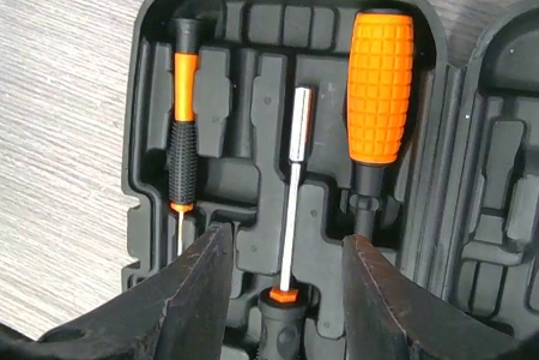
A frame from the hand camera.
Query: Swinging the camera left or right: which one points it more away from the tool kit located at (141,115)?
Result: right
Query: Which is nearer the left edge of the frame, the driver located at (296,181) or the tool kit located at (141,115)?
Result: the tool kit
Query: An arm moving in from the image's left side grabs the first object it reaches horizontally. Which is it, the driver located at (296,181) or the small screwdriver located at (181,135)?
Result: the small screwdriver
Query: In a y-up frame laid over the photo, is the y component of the offset vector from the tool kit located at (141,115) toward the driver located at (296,181) positive or negative?
Result: negative
